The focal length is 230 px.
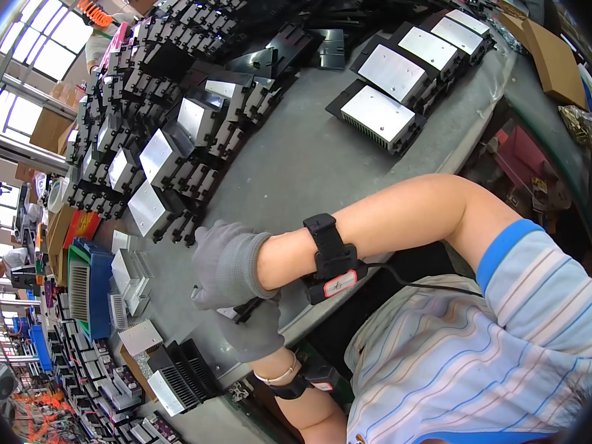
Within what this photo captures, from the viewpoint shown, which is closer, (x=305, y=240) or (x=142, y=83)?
(x=305, y=240)

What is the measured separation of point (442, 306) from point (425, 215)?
163 millimetres

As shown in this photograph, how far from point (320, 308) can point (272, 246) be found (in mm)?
177

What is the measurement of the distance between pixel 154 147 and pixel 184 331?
1.145ft

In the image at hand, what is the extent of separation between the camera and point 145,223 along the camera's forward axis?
30.6 cm

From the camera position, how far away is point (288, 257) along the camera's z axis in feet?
0.595

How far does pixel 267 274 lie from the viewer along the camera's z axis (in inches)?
7.29

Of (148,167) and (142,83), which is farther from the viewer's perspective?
(142,83)

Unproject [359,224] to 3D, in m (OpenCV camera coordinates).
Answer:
(0.053, 0.002, 0.184)

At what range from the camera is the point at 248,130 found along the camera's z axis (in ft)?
1.276

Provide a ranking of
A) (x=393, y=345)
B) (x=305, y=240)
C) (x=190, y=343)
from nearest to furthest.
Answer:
1. (x=305, y=240)
2. (x=393, y=345)
3. (x=190, y=343)

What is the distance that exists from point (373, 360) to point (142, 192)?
47.7 cm

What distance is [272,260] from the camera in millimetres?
184

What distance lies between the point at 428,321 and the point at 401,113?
0.878 feet

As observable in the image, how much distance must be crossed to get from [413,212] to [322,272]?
94 millimetres

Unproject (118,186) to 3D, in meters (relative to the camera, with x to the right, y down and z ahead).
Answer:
(-0.331, -0.066, 0.324)

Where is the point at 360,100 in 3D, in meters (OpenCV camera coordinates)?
(0.091, -0.170, 0.278)

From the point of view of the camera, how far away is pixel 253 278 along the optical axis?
0.609 ft

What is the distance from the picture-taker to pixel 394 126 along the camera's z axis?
0.836 ft

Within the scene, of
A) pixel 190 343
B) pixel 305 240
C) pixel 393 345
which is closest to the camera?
pixel 305 240

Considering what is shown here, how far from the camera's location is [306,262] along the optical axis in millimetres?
183

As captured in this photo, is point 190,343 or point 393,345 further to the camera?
point 190,343

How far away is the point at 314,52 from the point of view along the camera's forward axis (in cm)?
37.6
